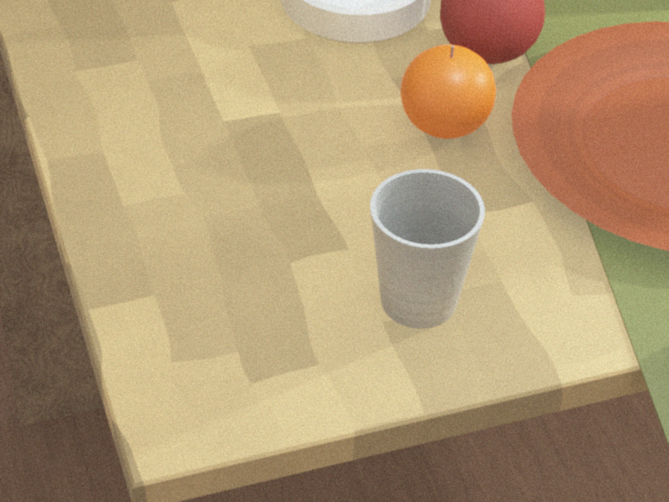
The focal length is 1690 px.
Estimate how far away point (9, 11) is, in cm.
136.9
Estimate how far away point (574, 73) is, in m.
1.31
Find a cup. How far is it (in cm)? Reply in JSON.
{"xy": [424, 217], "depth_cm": 113.7}
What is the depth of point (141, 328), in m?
1.13
